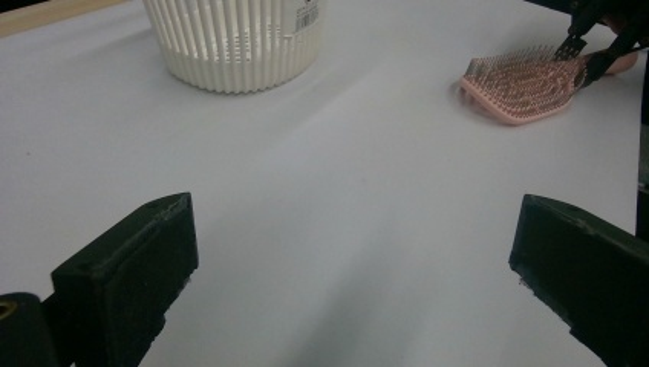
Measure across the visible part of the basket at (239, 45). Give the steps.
Real size ≈ 12.9 cm
Edges: (161, 46), (319, 46)
Apparent size = 319 - 161 = 158 px
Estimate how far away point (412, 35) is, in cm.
37.5
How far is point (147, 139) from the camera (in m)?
0.23
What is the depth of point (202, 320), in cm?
16.4
